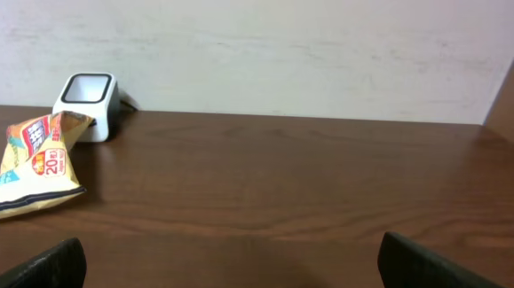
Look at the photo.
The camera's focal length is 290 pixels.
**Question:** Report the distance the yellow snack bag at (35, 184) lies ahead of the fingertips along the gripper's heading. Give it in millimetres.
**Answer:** 191 millimetres.

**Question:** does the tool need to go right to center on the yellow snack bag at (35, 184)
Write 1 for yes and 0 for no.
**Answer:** 0

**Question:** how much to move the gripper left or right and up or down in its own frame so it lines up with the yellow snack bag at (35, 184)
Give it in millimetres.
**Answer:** 205 millimetres left; 81 millimetres down.

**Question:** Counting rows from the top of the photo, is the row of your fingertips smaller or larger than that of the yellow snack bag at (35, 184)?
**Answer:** Larger.

